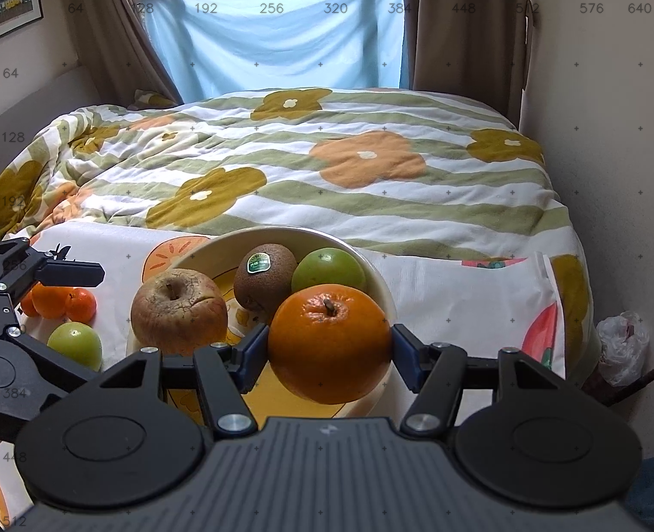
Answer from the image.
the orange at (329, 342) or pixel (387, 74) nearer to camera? the orange at (329, 342)
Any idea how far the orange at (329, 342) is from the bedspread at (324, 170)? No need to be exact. approx. 656 millimeters
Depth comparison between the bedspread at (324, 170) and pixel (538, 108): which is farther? pixel (538, 108)
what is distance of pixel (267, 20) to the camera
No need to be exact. approx. 1139 millimeters
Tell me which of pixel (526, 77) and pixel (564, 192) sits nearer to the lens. pixel (564, 192)
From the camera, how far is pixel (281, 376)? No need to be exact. approx. 125 millimeters
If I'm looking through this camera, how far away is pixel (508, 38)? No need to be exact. approx. 864 millimeters
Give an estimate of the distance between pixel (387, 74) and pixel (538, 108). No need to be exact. approx. 710 millimeters
